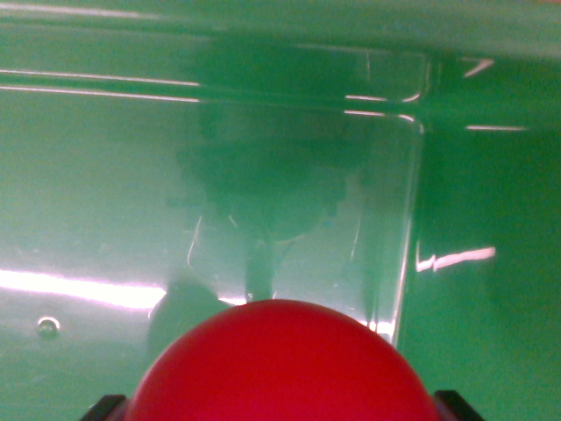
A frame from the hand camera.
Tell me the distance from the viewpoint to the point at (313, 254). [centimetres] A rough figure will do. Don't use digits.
Twenty-six centimetres.
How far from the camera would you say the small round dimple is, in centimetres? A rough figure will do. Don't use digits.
Twenty-six centimetres.
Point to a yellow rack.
Not in the image.
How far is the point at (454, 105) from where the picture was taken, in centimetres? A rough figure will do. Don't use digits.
Twenty-three centimetres.
